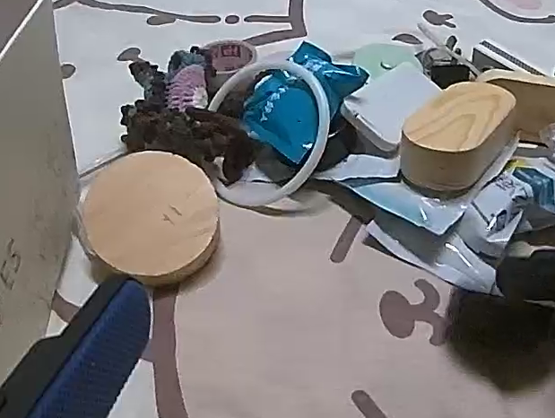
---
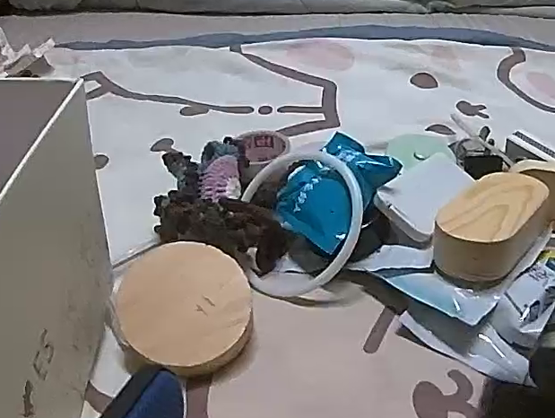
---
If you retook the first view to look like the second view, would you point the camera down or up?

up

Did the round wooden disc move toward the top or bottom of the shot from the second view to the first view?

top

